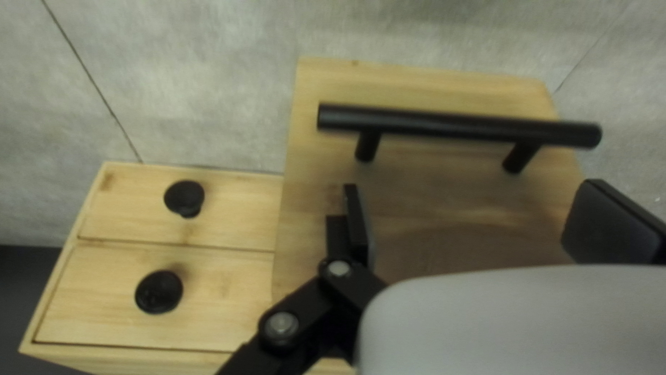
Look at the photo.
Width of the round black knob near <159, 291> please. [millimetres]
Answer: about 31 millimetres
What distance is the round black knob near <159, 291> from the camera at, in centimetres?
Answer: about 25.6 centimetres
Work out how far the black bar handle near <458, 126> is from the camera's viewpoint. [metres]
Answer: about 0.169 metres
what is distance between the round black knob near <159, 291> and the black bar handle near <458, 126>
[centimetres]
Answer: about 21.9 centimetres
